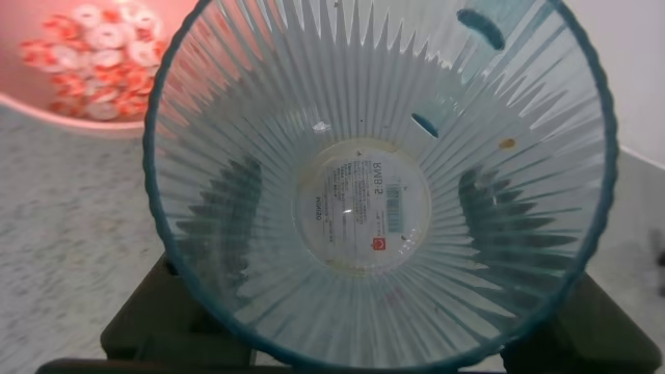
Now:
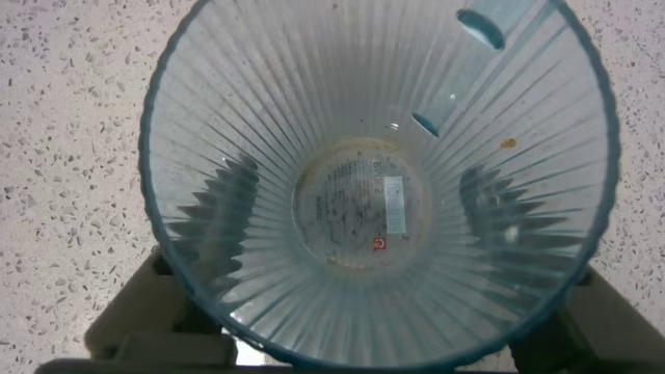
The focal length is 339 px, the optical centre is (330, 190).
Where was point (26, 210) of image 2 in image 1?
out of view
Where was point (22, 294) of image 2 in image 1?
out of view
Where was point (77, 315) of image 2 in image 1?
out of view
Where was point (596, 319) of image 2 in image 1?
on the gripper
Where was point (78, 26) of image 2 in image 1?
out of view
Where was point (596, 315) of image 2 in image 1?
on the gripper
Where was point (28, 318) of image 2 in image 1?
out of view
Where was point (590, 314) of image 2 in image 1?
on the gripper
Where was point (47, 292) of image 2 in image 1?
out of view
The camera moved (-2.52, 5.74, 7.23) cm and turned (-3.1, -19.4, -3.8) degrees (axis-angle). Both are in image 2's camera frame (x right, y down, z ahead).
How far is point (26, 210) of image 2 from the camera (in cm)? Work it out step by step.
Same point in image 1: out of view, so can't triangulate
Depth ≈ 15.1 cm
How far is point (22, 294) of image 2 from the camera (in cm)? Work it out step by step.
Same point in image 1: out of view, so can't triangulate
Depth ≈ 14.6 cm
